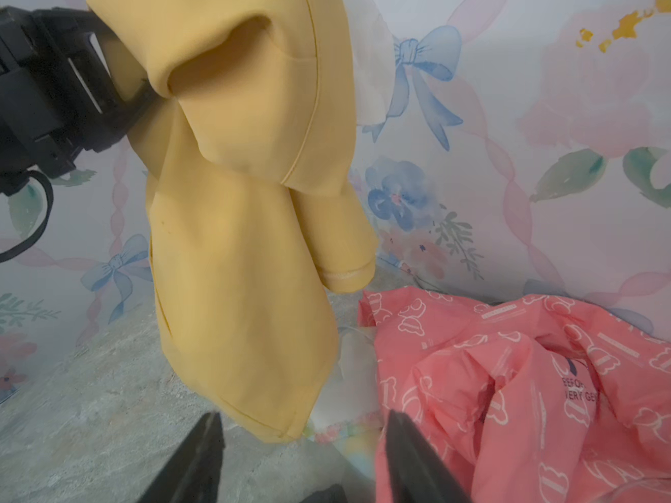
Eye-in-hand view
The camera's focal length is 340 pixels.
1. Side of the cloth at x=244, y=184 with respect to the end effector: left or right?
left
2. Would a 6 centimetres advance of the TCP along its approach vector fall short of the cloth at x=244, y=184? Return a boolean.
True
